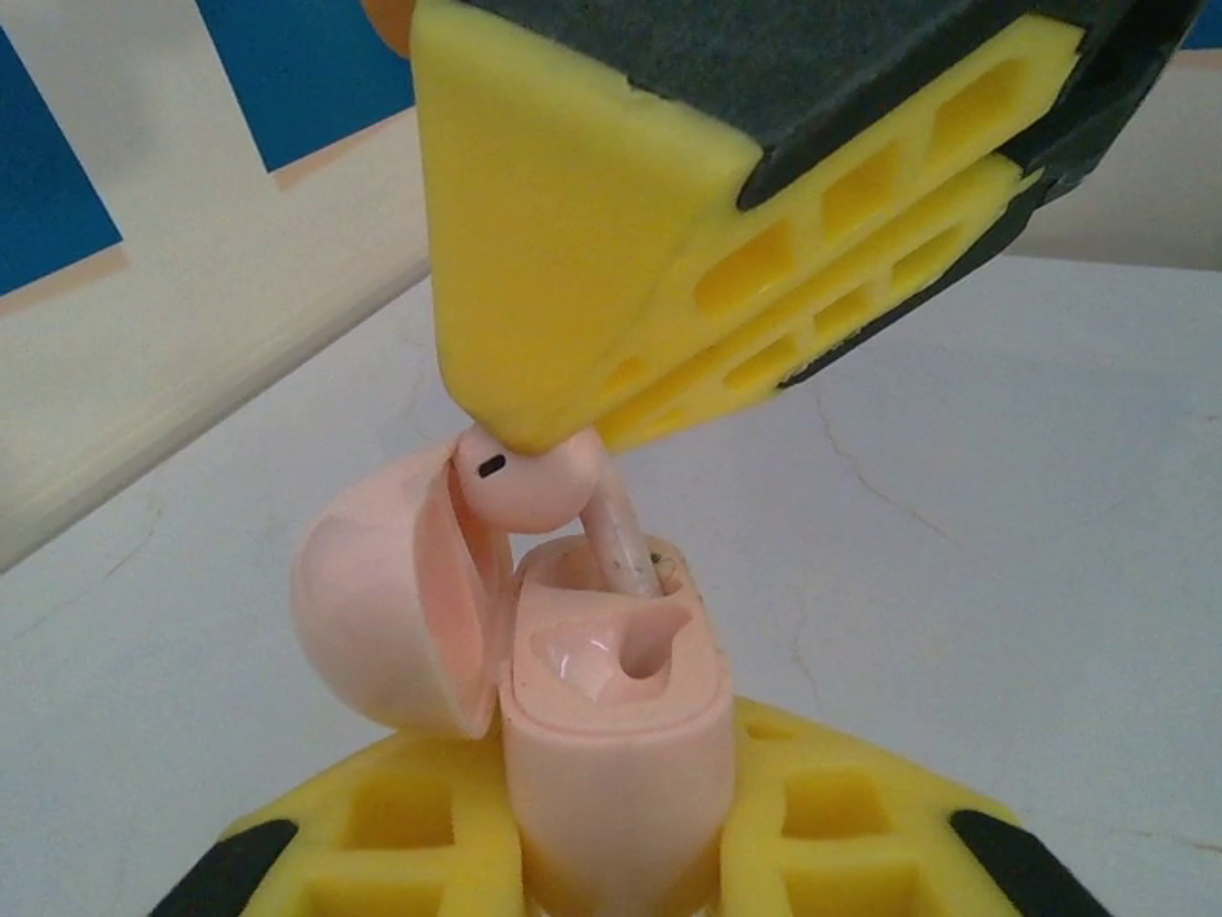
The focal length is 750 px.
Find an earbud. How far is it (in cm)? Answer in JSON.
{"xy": [527, 495], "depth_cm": 7.4}
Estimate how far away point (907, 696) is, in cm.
29.9
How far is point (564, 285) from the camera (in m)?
0.063
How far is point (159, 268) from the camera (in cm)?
52.0
